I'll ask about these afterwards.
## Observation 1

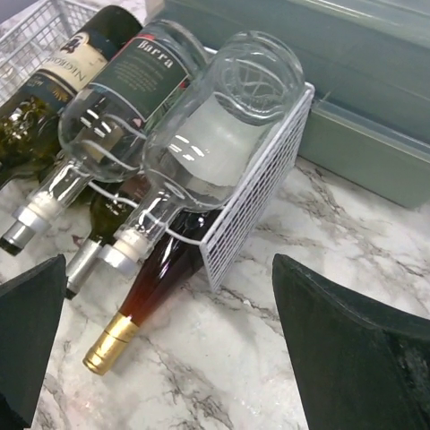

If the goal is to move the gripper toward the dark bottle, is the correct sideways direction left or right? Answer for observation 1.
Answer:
Left
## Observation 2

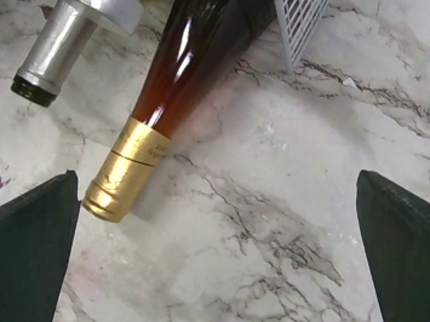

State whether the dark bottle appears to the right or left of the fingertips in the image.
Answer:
Left
